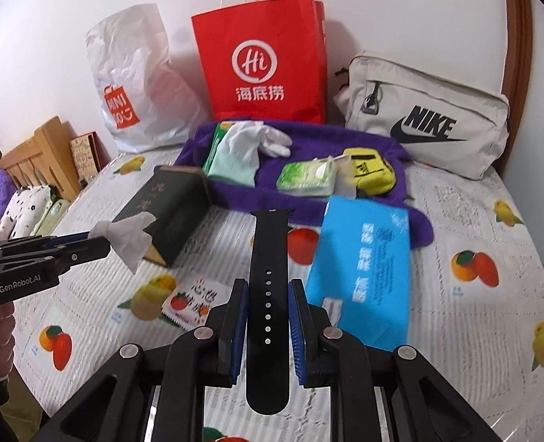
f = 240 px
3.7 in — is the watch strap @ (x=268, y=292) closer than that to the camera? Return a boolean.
false
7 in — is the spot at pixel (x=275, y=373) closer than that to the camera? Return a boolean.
true
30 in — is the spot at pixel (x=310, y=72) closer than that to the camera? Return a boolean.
true
